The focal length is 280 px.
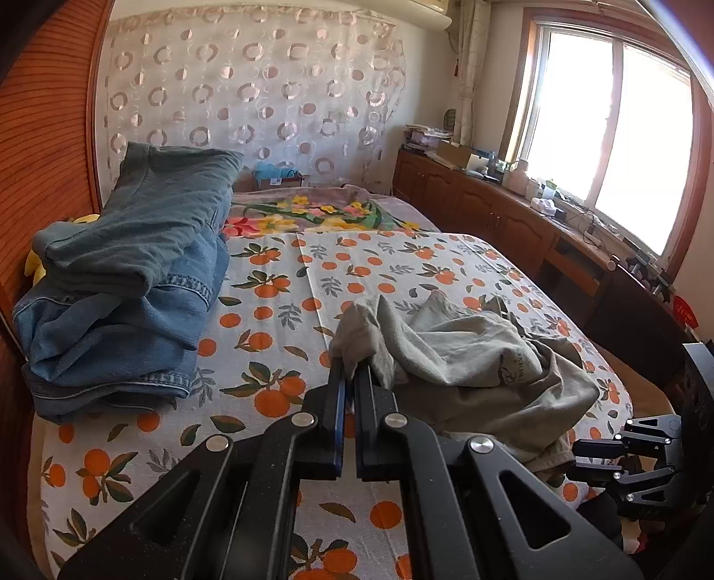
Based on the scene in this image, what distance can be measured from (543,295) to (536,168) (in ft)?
5.645

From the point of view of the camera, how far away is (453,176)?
1.649m

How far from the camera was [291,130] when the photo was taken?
5.556 feet

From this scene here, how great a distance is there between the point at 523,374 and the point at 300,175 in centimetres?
198.5

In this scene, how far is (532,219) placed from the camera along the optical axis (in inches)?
47.46

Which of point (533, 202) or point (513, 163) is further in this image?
point (513, 163)

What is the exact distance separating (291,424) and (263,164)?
2074mm

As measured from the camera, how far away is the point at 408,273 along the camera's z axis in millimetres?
374

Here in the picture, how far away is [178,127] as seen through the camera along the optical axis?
4.306 ft

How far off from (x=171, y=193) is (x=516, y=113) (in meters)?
2.220

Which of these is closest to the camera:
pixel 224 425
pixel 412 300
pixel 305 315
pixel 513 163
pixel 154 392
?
pixel 154 392

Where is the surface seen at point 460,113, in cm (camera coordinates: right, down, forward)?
(87.9, -148.6, 170.6)

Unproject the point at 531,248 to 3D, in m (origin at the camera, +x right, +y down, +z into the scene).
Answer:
(0.978, -0.279, 1.246)

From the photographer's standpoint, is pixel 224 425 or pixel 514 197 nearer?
pixel 224 425

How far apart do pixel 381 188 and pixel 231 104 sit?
1.416 metres

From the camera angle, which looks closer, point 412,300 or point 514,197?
point 412,300

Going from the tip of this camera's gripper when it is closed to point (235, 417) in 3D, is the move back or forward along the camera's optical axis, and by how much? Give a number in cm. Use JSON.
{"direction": "forward", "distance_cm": 4.7}

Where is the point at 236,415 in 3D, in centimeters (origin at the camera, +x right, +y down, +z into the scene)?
(-8.5, 8.5, 18.0)

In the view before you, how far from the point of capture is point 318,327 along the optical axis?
0.267m

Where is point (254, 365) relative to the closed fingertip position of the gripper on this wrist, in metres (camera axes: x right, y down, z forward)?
(-0.081, 0.020, 0.089)

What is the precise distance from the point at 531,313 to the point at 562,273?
128.5 cm

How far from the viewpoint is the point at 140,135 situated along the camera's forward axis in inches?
47.28

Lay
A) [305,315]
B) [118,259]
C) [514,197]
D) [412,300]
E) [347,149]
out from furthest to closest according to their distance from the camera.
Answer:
1. [347,149]
2. [514,197]
3. [412,300]
4. [305,315]
5. [118,259]

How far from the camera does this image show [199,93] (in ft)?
4.028

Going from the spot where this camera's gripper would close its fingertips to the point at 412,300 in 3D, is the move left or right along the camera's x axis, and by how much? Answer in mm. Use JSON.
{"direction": "right", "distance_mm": 75}

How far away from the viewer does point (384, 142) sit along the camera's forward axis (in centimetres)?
199.3

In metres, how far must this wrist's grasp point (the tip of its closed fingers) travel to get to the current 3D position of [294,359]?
0.113
